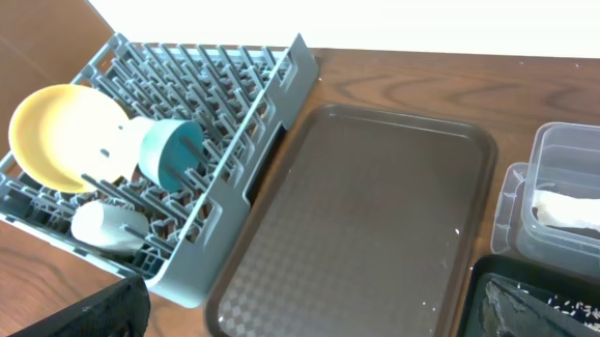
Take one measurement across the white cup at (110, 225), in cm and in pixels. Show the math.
True size ~ 6.2 cm
Opposite edges: (103, 248), (116, 207)
Apparent size = sqrt((116 - 103)**2 + (248 - 207)**2) = 43 px
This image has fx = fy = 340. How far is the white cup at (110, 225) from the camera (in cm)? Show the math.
Depth = focal length * true size / apparent size = 340 * 6.2 / 43 = 49.0 cm
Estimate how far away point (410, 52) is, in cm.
61.2
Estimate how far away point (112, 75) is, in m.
0.775
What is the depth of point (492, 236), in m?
0.407
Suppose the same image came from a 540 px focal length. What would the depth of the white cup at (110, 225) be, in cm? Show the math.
Depth = focal length * true size / apparent size = 540 * 6.2 / 43 = 77.9 cm
